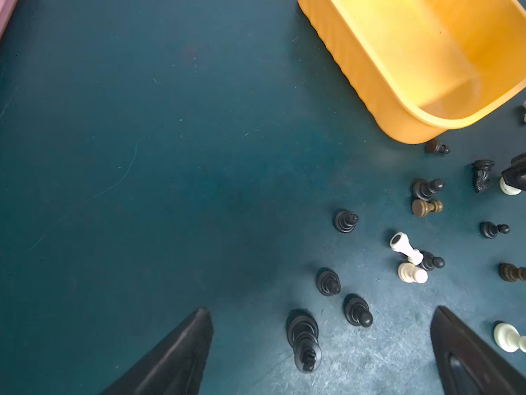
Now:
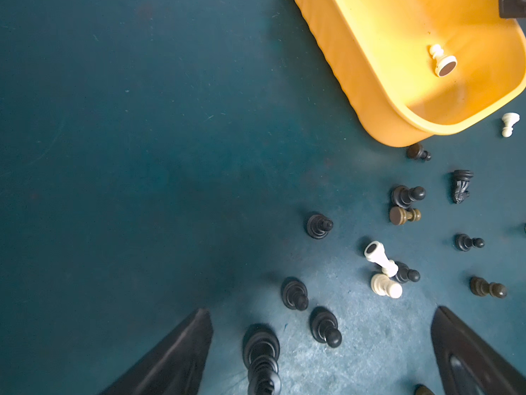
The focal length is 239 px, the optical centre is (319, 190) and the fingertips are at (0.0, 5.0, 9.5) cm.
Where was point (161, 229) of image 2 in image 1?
[214, 231]
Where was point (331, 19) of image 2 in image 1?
[343, 34]
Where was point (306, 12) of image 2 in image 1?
[321, 32]
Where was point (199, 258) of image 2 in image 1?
[246, 254]
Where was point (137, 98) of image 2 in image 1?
[189, 125]
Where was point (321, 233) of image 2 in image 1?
[348, 227]
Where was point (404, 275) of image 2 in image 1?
[429, 262]
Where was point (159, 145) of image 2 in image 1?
[207, 161]
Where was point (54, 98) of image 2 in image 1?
[128, 132]
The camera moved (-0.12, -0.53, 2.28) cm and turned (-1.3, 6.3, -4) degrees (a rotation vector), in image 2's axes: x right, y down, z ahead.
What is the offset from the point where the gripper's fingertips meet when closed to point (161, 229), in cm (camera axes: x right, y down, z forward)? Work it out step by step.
In image 1: (214, 231)
Lens distortion: small
Corrected for the turn = (214, 231) rotated by (1.3, -6.3, 4) degrees = (179, 219)
Parallax in x = 179 − 161 = 18 px
Pixels from centre = 179 − 319 = -140 px
Depth = (focal length × move right − pixels from centre × move ahead) ÷ parallax = (239 × (-0.12) − (-140) × 2.28) ÷ 18 = (-28.68 − (-319.2)) ÷ 18 = 290.52 ÷ 18 = 16.1 cm
Right of the camera ≈ -10.7 cm
Down from the camera ≈ 2.4 cm
From the fingertips = (right, down, depth) − fingertips = (-10.7, 2.4, 16.1) − (0.0, 5.0, 9.5) = (-10.7, -2.6, 6.6) cm
If I closed now, would that point be between the fingertips? no
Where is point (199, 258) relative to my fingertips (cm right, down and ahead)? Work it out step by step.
In image 1: (246, 254)
Lens distortion: small
Corrected for the turn = (246, 254) rotated by (1.3, -6.3, 4) degrees = (212, 244)
Parallax in y = 244 − 258 = -14 px
Pixels from centre = 244 − 190 = 54 px
Depth = (focal length × move down − pixels from centre × move ahead) ÷ parallax = (239 × (-0.53) − 54 × 2.28) ÷ (-14) = (-126.67 − 123.12) ÷ (-14) = -249.79 ÷ (-14) = 17.8 cm
Right of the camera ≈ -8.9 cm
Down from the camera ≈ 4.7 cm
From the fingertips = (right, down, depth) − fingertips = (-8.9, 4.7, 17.8) − (0.0, 5.0, 9.5) = (-8.9, -0.3, 8.3) cm
If I closed now, would that point be between the fingertips? no
